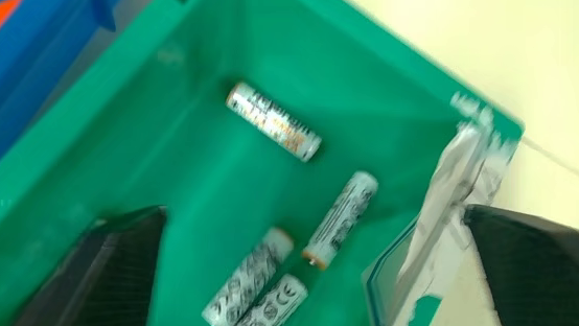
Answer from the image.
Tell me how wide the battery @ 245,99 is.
0.015 metres
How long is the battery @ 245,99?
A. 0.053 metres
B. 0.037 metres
A
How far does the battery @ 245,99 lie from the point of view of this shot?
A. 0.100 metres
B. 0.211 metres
B
